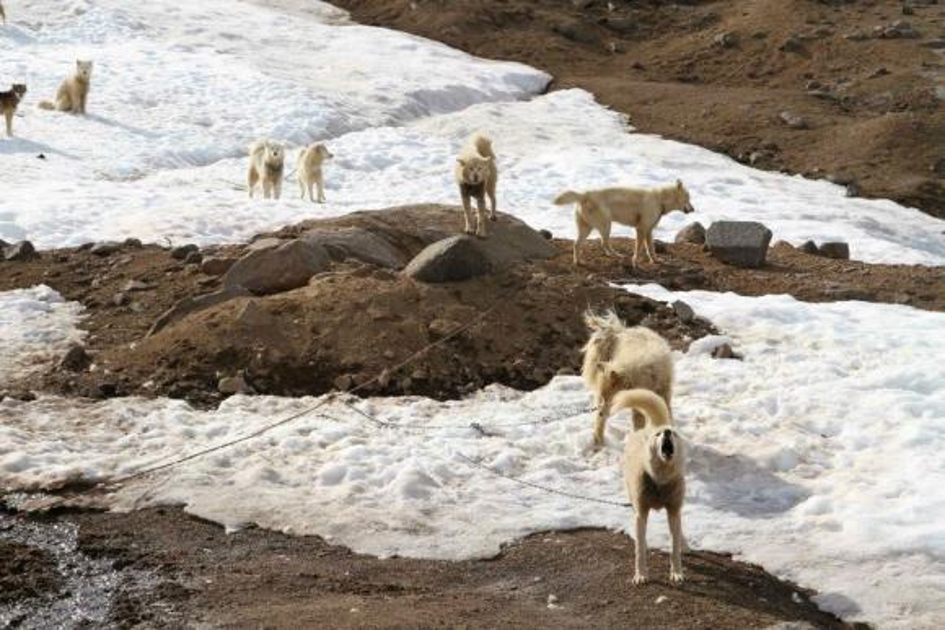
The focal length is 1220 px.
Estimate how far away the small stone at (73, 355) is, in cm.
1291.4
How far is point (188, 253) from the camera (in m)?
16.094
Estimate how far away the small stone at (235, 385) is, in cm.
1246.9
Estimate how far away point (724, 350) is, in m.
13.320
